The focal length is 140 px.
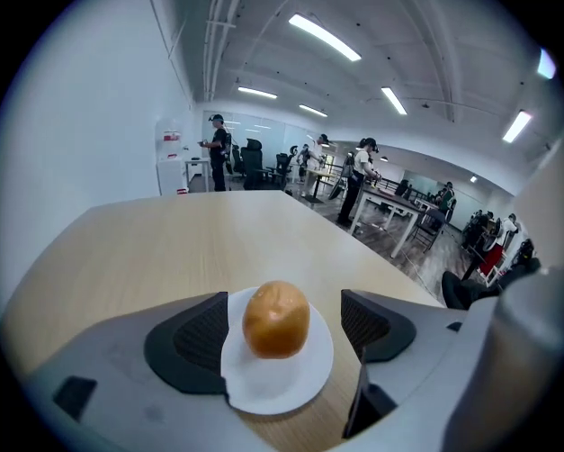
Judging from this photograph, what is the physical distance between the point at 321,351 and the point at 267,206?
0.46m

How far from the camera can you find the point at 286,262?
0.848 feet

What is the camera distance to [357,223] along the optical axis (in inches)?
75.78

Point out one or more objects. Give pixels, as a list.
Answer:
- golden-brown bread roll (276, 318)
- small white plate (265, 384)

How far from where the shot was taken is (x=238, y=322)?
0.13 metres

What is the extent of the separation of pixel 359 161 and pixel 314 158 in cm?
154.9

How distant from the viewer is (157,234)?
10.25 inches

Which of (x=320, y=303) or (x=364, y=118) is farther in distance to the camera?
(x=364, y=118)

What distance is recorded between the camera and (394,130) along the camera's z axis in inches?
114.11

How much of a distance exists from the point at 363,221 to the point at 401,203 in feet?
4.35

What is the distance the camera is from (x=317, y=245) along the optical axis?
0.32 m

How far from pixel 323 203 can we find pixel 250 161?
190.4 cm

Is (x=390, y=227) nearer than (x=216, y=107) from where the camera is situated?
Yes

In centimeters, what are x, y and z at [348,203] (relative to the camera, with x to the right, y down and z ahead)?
(105.8, -36.7, 201.7)

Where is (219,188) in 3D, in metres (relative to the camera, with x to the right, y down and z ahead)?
(-1.305, -0.777, 2.629)

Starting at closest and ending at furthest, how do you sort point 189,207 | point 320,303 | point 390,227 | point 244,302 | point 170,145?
point 244,302 → point 320,303 → point 189,207 → point 170,145 → point 390,227

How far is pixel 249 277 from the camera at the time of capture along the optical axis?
0.21 metres

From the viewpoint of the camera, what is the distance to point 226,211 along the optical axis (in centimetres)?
42.3
